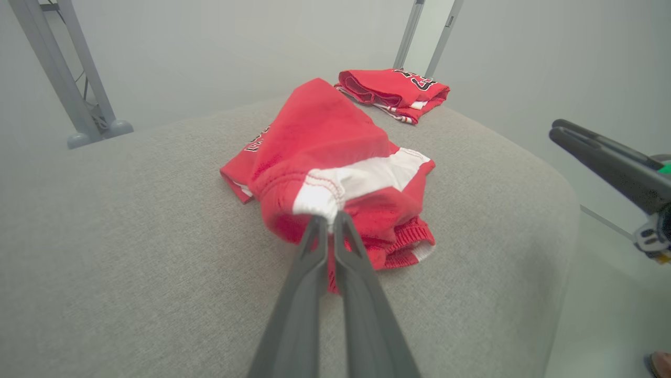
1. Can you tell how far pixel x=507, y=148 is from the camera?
Depth: 0.461 metres.
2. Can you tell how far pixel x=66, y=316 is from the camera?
Depth: 0.156 metres.
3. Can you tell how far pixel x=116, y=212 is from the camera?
Depth: 0.217 metres.
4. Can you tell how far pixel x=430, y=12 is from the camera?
Depth: 0.939 metres.
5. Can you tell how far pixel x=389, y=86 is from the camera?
Depth: 0.471 metres.
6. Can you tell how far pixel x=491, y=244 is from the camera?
Depth: 0.282 metres.
